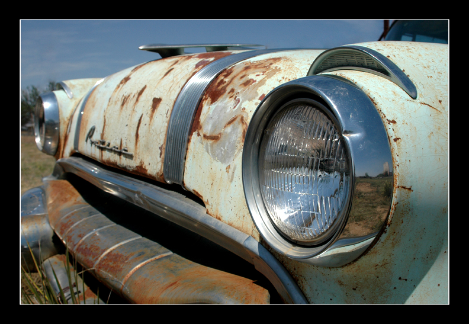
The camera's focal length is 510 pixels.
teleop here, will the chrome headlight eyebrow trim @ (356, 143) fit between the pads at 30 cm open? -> Yes
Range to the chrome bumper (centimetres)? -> I'd estimate 104.4 cm.
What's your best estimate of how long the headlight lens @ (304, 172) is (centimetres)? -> It's about 20.1 cm long.
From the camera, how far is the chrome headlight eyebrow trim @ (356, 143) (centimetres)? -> That's 63.7 cm.
